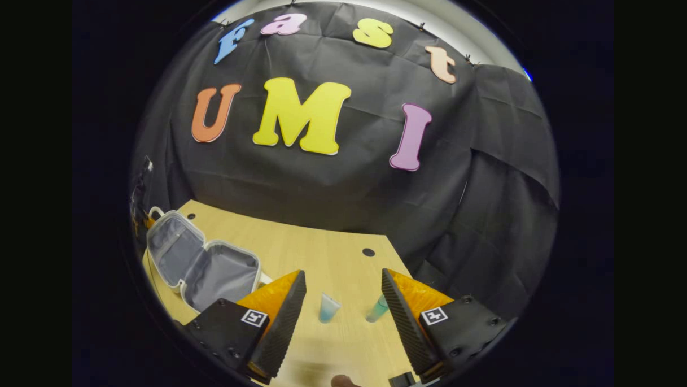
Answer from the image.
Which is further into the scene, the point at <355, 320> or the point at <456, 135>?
the point at <456, 135>
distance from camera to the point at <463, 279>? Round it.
about 30 in
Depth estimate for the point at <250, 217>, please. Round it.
about 30 in
